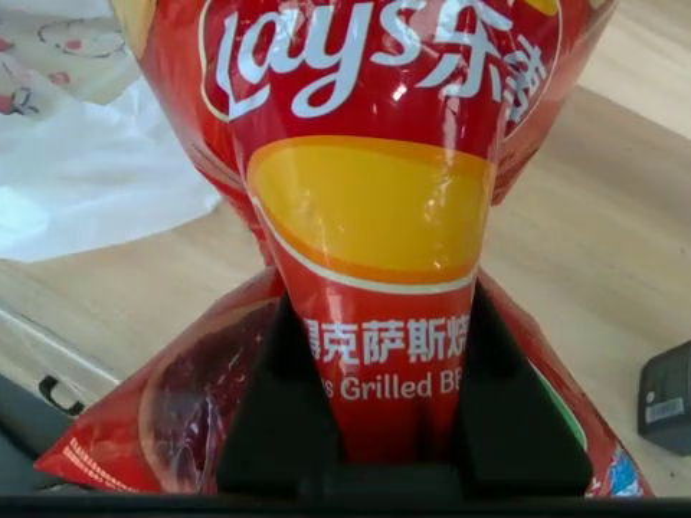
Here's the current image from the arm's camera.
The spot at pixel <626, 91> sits 20.1 in from the camera.
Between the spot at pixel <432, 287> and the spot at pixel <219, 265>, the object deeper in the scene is the spot at pixel <219, 265>.
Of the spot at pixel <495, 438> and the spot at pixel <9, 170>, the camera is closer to the spot at pixel <495, 438>.
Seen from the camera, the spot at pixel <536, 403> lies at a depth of 2.9 in.
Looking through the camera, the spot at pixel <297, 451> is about 2.6 in away.
